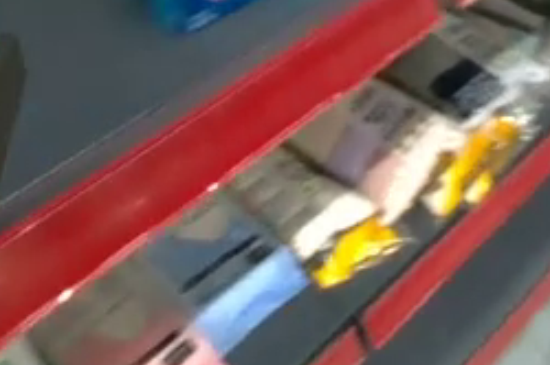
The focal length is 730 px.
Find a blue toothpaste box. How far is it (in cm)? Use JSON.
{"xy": [236, 273], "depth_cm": 68.3}
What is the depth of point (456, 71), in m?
0.796
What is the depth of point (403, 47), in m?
0.398
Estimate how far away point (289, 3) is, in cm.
36.8
